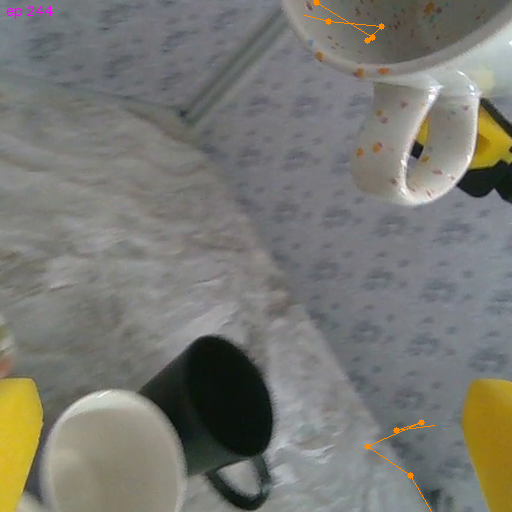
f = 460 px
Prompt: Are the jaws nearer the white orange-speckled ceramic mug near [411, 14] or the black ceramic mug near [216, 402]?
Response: The white orange-speckled ceramic mug

